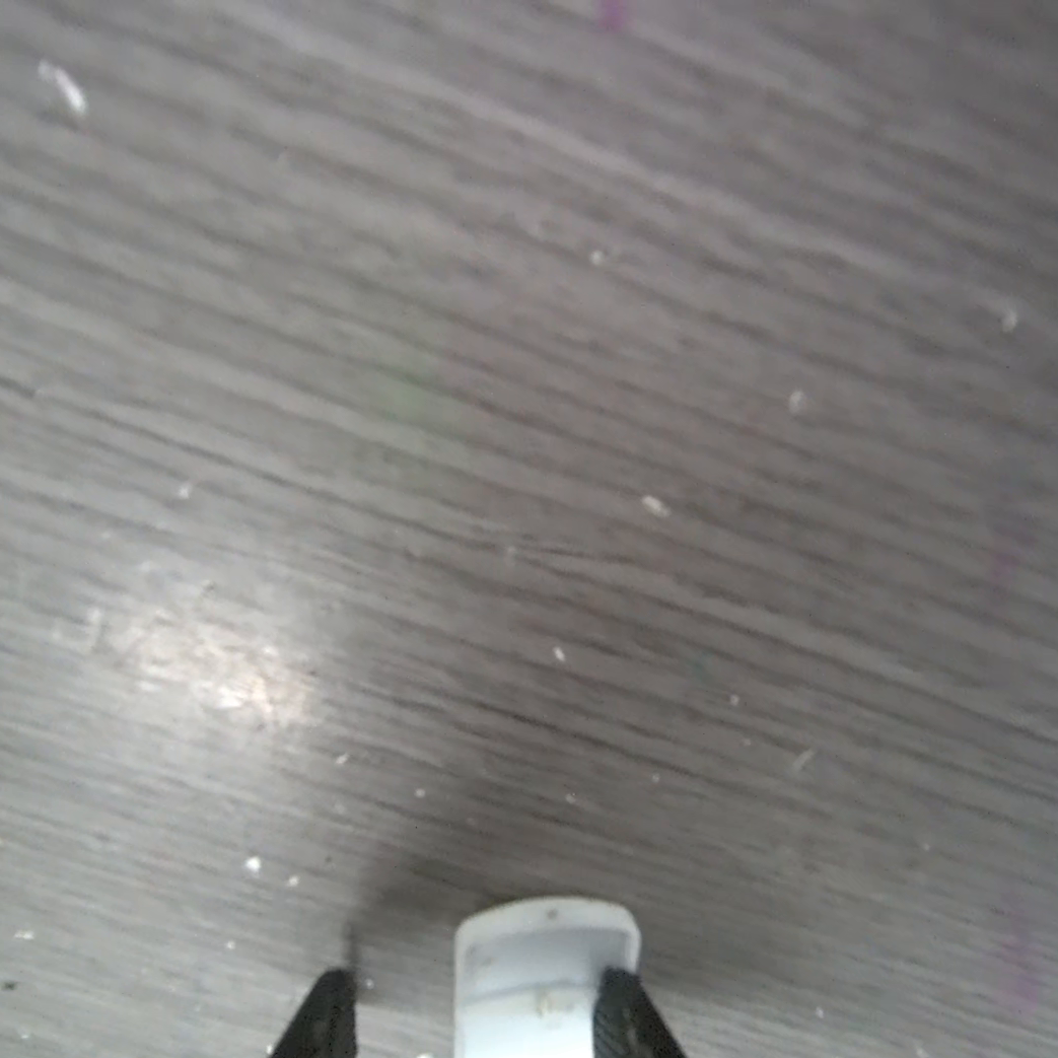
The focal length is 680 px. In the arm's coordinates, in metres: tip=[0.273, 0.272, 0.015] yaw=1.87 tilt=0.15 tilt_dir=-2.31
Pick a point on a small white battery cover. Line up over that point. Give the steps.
Small white battery cover: at (540, 1043)
Going straight down, the gripper lands at: (471, 1005)
Error right in the picture ≈ 0.010 m
Error up in the picture ≈ -0.003 m
Picture right, in the arm's axes = (cos(yaw), sin(yaw)) = (cos(1.87), sin(1.87)) = (-0.295, 0.956)
Picture up, in the arm's axes = (-sin(yaw), cos(yaw)) = (-0.956, -0.295)
Move = error right · picture right + error up · picture up = 0.010 · (-0.295, 0.956) + (-0.003) · (-0.956, -0.295) = (0.000, 0.010) m
Target = tip + move = (0.273, 0.272) + (0.000, 0.010) = (0.273, 0.282) m
Length of the move = √(0.000² + 0.010²) = 0.010 m
Already lined up (within 0.02 m)? 0.010 < 0.02, so yes
